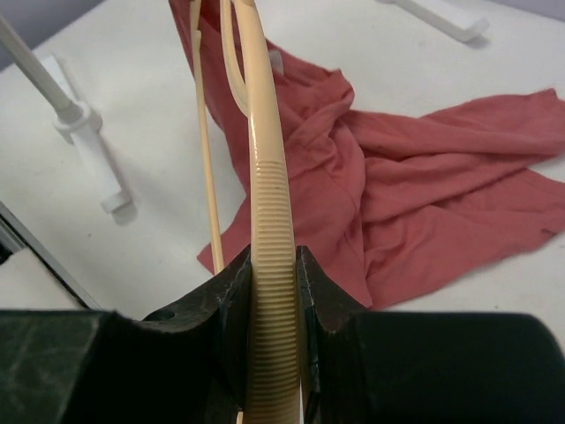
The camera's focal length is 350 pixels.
Compare the depth of the spot at [134, 217] and the spot at [454, 239]; which is closer to the camera?
(A) the spot at [134, 217]
(B) the spot at [454, 239]
Answer: B
Where along the depth axis is the spot at [100, 306], counting from the camera?
(A) 31 inches
(B) 15 inches
Answer: B
Does the spot at [310, 303] or the spot at [394, 177] sit farther from the camera?
(A) the spot at [310, 303]
(B) the spot at [394, 177]
Answer: B
Guess how far the spot at [260, 397] is from the lens.
(A) 4 inches
(B) 6 inches
Answer: A
